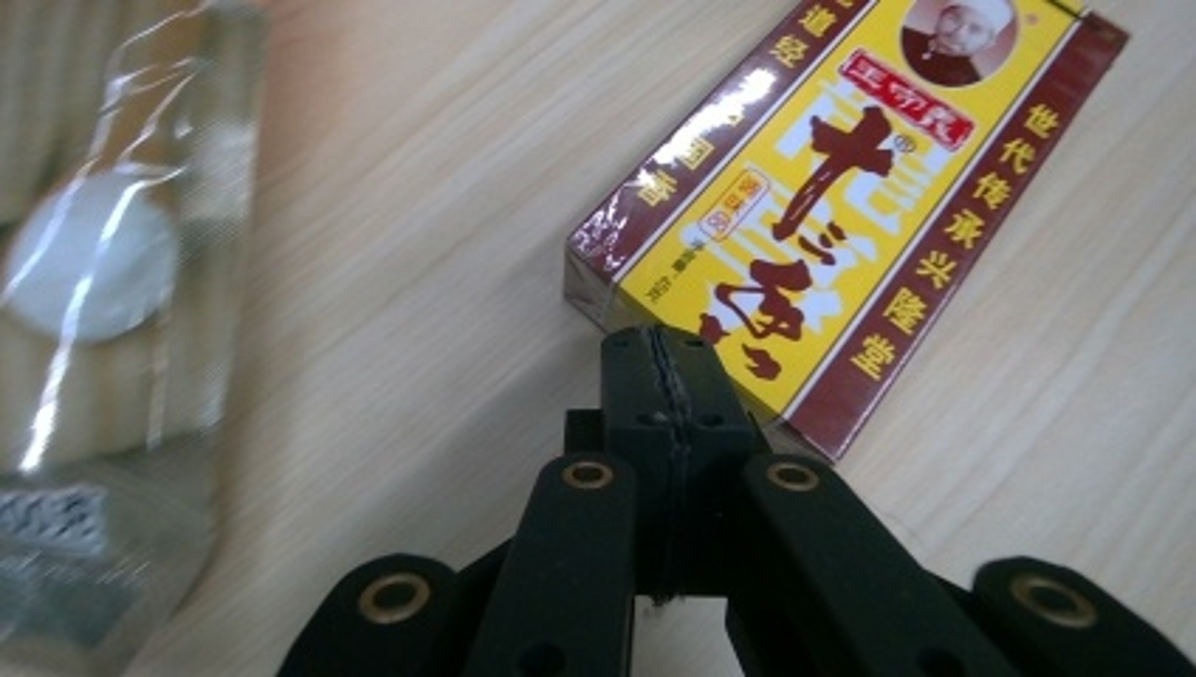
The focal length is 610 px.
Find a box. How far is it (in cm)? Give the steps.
Position in the image: (794, 229)
Edge pixels: (723, 83), (976, 257)
Apparent span = √((976 - 723)² + (257 - 83)²) = 307 px
Real span ≈ 6.1 cm
Distance from the camera = focal length · real span / apparent span = 610 · 6.1 / 307 = 12.1 cm
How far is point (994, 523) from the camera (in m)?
0.126
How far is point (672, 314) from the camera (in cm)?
9.8
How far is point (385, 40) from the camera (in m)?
0.149
